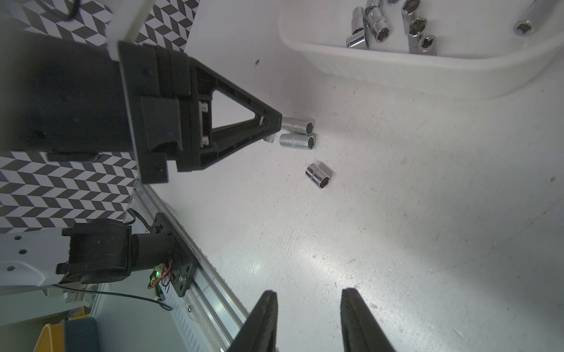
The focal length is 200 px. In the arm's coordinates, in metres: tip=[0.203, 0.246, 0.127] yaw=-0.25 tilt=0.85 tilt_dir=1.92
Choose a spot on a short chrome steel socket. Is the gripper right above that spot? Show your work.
Short chrome steel socket: at (427, 42)
Going straight down, the gripper lands at: (361, 261)
Gap right in the image ≈ 0.072 m
Gap up in the image ≈ 0.178 m
Image right, in the arm's axes = (cos(yaw), sin(yaw)) = (cos(-0.25), sin(-0.25)) = (0.969, -0.247)
Image up, in the arm's axes = (-sin(yaw), cos(yaw)) = (0.247, 0.969)
Move = gap right × image right + gap up × image up = 0.072 × (0.969, -0.247) + 0.178 × (0.247, 0.969) = (0.114, 0.155) m
New position = tip + move = (0.203, 0.246) + (0.114, 0.155) = (0.317, 0.401) m
Length of the move = √(0.114² + 0.155²) = 0.192 m
Lined up (within 0.02 m)? 0.192 ≥ 0.02, so no
